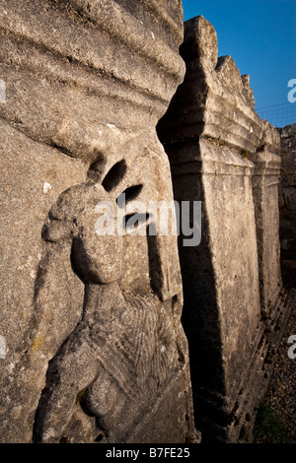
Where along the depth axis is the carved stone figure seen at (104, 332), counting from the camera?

about 61.0 centimeters

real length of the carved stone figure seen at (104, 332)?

about 46.0 centimeters

